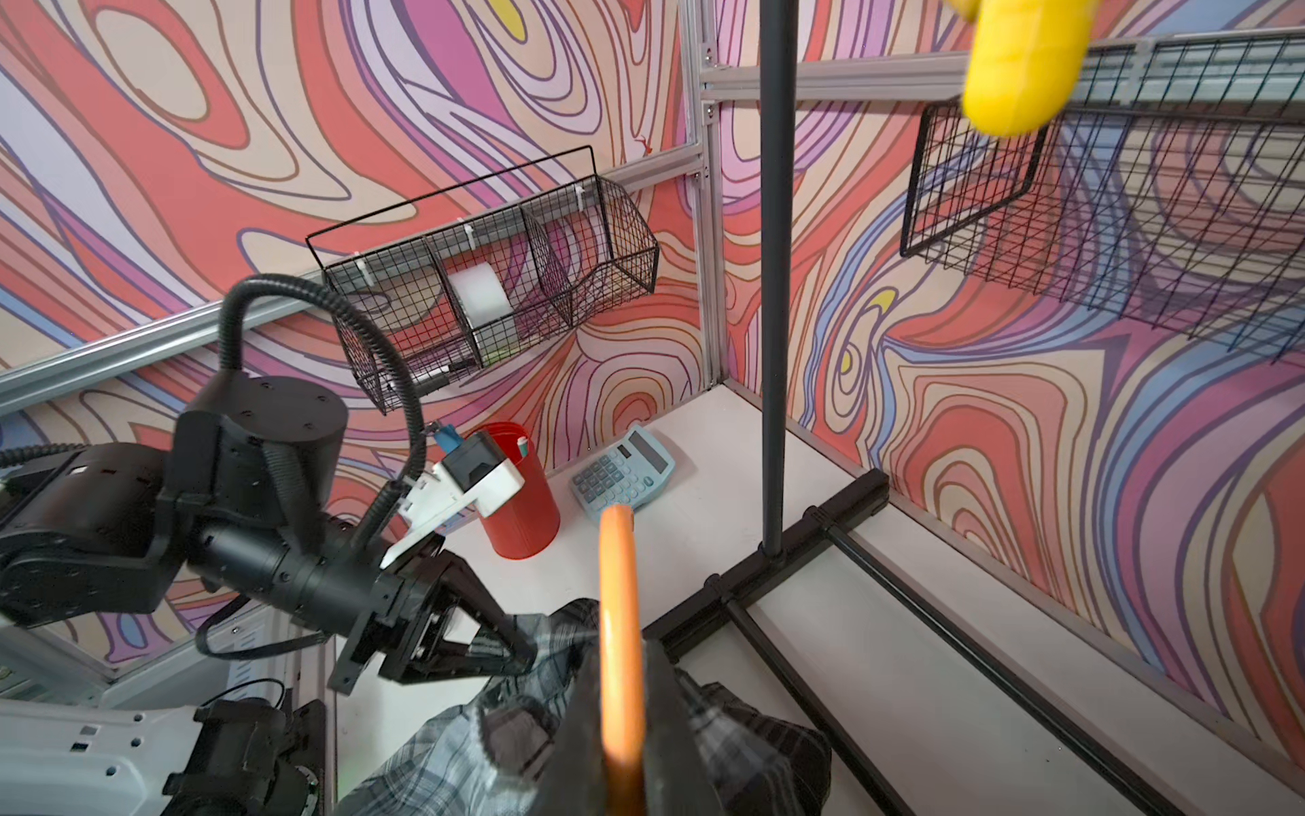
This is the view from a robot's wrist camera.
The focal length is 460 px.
| the calculator - width (cm) | 14.9 |
| range to the calculator (cm) | 70.4 |
